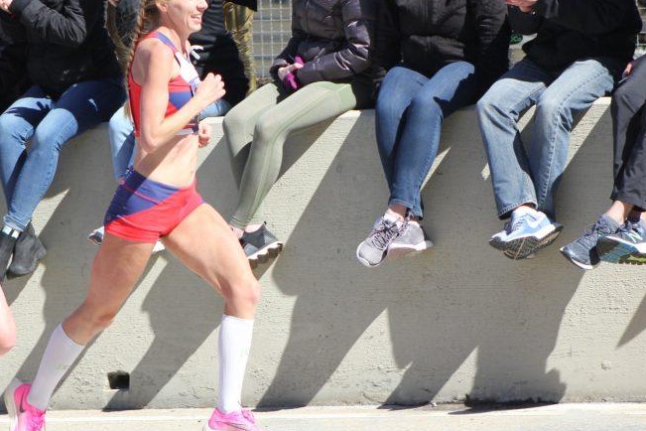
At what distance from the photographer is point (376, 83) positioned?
14557 millimetres

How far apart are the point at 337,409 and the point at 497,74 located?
1.96 meters

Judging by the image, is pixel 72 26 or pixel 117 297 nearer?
pixel 117 297

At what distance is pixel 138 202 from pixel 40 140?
9.39 ft

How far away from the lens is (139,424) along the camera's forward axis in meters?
14.2

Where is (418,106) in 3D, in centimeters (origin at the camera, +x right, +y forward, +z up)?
(48, 1349, 54)

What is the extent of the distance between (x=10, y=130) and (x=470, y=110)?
2531 mm

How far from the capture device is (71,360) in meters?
12.2

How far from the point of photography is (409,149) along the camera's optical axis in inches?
532

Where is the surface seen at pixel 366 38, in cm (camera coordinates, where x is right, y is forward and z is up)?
(23, 1415, 93)

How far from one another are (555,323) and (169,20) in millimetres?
3069

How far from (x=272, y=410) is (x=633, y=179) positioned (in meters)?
2.80

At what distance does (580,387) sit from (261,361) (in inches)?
71.1

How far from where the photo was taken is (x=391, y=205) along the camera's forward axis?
535 inches

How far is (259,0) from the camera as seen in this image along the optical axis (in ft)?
68.1

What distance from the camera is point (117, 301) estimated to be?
11887 millimetres

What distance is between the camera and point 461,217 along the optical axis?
45.8ft

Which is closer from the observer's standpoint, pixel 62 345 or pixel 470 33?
pixel 62 345

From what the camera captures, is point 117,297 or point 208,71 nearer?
point 117,297

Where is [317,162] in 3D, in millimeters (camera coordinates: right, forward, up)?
(-32, 14353, 282)

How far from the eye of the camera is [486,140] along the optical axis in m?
13.2
